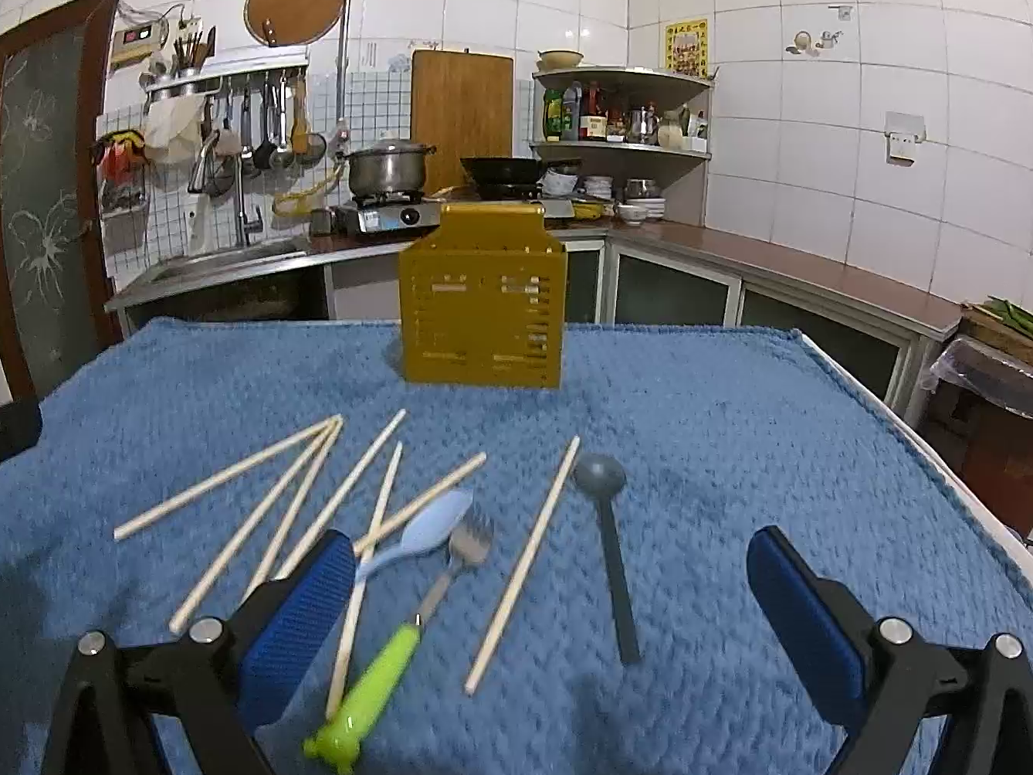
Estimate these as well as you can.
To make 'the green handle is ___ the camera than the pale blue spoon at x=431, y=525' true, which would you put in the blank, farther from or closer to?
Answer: closer to
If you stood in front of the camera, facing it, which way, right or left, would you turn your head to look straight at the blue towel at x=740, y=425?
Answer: left
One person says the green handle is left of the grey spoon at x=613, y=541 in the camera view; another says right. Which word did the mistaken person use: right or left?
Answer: right
